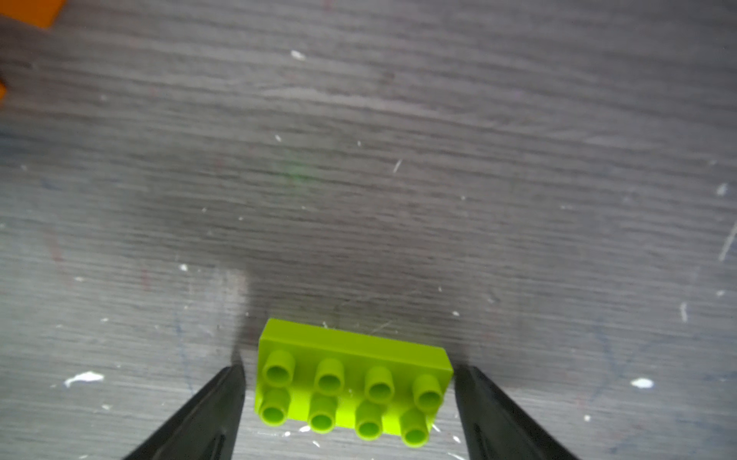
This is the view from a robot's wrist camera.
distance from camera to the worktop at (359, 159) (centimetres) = 7.0
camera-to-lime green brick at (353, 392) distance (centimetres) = 8.4
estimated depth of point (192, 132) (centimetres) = 6.9
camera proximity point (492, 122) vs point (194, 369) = point (492, 122)
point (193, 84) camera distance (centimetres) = 6.5
